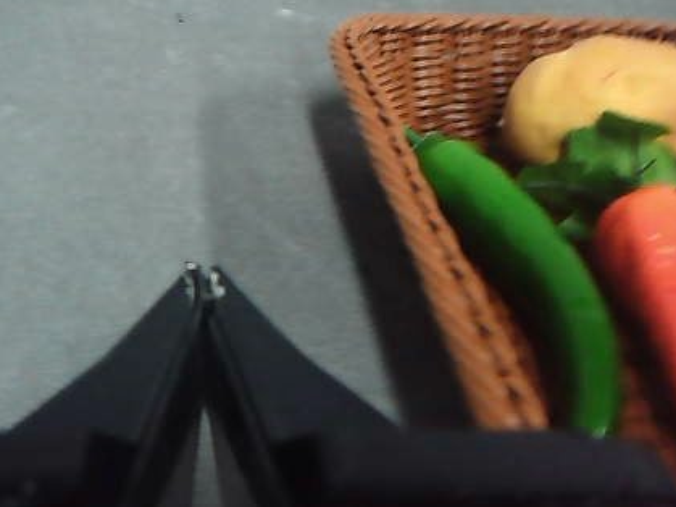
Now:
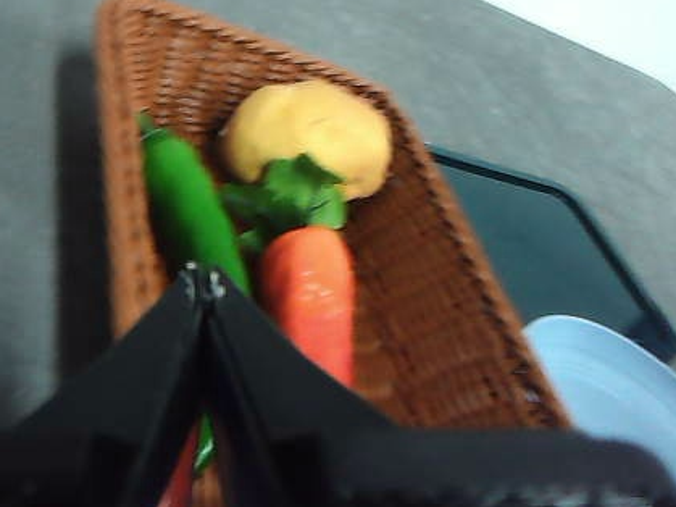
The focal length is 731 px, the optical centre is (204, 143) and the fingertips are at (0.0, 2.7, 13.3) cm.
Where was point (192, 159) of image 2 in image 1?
[475, 153]
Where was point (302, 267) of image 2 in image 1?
[646, 232]
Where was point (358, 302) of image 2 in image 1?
out of view
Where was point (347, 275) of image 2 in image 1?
out of view
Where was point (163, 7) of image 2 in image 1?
[394, 21]
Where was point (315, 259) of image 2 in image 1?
[659, 220]
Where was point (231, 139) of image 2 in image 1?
[513, 125]
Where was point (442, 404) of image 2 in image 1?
out of view
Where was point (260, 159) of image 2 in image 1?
[554, 135]
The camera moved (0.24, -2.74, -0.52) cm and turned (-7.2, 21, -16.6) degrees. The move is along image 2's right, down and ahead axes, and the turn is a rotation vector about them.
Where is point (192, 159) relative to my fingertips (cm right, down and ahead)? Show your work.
Match in image 1: (475, 153)
Lens distortion: small
Corrected for the turn = (475, 153) rotated by (7.2, -21, 16.6) degrees = (199, 98)
Disparity in y = 98 − 159 = -61 px
Pixels from centre = 98 − 143 = -45 px
Depth = (focal length × move down − pixels from centre × move ahead) ÷ disparity = (731 × (-2.74) − (-45) × (-0.52)) ÷ (-61) = (-2002.94 − 23.4) ÷ (-61) = -2026.34 ÷ (-61) = 33.2 cm
Right of the camera = (x − centre x) × depth ÷ focal length = (192 − 204) × 33.2 ÷ 731 = -0.5 cm
Down from the camera = (y − centre y) × depth ÷ focal length = (159 − 143) × 33.2 ÷ 731 = 0.7 cm
From the fingertips = (right, down, depth) − fingertips = (-0.5, 0.7, 33.2) − (0.0, 2.7, 13.3) = (-0.5, -2.0, 19.9) cm
Would the fingertips close on that exact spot? no
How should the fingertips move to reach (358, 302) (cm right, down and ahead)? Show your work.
Match in image 1: out of view, so can't triangulate
Depth ≈ 36.8 cm
Right of the camera = (x − centre x) × depth ÷ focal length = (358 − 204) × 36.8 ÷ 731 = 7.8 cm
Down from the camera = (y − centre y) × depth ÷ focal length = (302 − 143) × 36.8 ÷ 731 = 8.0 cm
From the fingertips = (right, down, depth) − fingertips = (7.8, 8.0, 36.8) − (0.0, 2.7, 13.3) = (7.8, 5.3, 23.5) cm
Would the fingertips close on that exact spot? no
